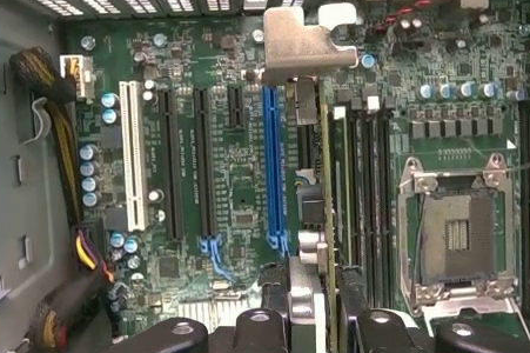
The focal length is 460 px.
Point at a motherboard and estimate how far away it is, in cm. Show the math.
Location: (203, 160)
Edge pixels: (81, 176), (521, 149)
Apparent size = √((521 − 81)² + (176 − 149)²) = 441 px
Actual size ≈ 27.2 cm
Distance = focal length × actual size / apparent size = 460 × 27.2 / 441 = 28.4 cm
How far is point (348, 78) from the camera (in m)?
0.284
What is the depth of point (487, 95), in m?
0.287
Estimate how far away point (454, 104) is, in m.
0.291
